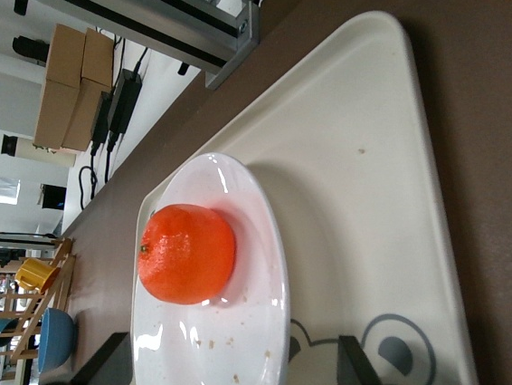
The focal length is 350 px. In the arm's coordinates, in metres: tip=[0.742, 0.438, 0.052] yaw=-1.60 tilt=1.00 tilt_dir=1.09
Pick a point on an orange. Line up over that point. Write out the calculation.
Orange: at (188, 254)
Where the gripper would land: (310, 337)
Gap right in the image ≈ -0.062 m
Gap up in the image ≈ 0.050 m
Image right, in the arm's axes = (cos(yaw), sin(yaw)) = (cos(-1.60), sin(-1.60)) = (-0.029, -1.000)
Image up, in the arm's axes = (-sin(yaw), cos(yaw)) = (1.000, -0.029)
Move = gap right × image right + gap up × image up = -0.062 × (-0.029, -1.000) + 0.050 × (1.000, -0.029) = (0.052, 0.061) m
Target = tip + move = (0.742, 0.438) + (0.052, 0.061) = (0.794, 0.499) m
Length of the move = √(0.052² + 0.061²) = 0.080 m
Already lined up (within 0.02 m)? 0.080 ≥ 0.02, so no
